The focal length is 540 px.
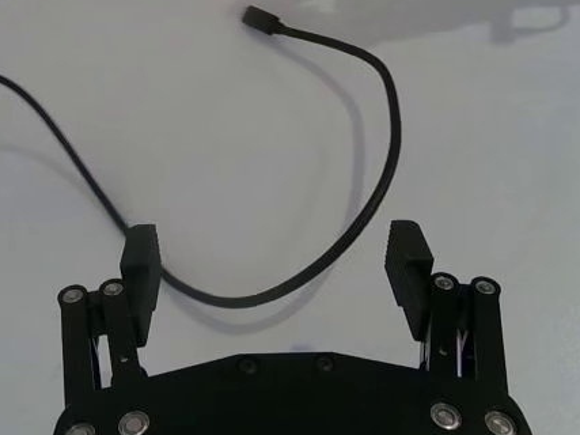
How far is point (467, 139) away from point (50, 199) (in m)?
0.26

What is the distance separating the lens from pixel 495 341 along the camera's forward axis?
13.7 centimetres

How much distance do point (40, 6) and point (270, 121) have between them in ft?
0.88

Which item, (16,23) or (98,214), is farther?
(16,23)

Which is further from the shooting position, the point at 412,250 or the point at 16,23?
the point at 16,23

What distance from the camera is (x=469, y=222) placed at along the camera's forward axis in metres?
0.28

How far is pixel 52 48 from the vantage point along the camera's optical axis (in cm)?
41.9

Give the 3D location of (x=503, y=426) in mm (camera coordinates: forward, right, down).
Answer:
(105, 40, 39)

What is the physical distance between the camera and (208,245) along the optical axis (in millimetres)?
299

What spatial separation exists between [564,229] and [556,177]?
2.9cm

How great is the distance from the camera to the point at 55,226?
32.2cm

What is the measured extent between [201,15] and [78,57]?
10.4 cm

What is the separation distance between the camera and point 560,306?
245 mm

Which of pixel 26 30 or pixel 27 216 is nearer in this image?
pixel 27 216

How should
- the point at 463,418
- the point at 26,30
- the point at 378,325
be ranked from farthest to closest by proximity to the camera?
the point at 26,30, the point at 378,325, the point at 463,418

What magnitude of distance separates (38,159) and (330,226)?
210 millimetres

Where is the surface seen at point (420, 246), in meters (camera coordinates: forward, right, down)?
(0.164, 0.039, 0.009)

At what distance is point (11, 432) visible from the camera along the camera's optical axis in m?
0.26

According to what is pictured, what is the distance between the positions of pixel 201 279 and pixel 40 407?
101mm

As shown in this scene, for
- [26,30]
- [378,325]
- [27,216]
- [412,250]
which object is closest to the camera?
[412,250]

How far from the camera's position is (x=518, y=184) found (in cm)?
27.8

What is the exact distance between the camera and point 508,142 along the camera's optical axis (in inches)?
11.47

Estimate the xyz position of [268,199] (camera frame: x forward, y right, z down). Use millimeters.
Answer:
(311, -13, -11)
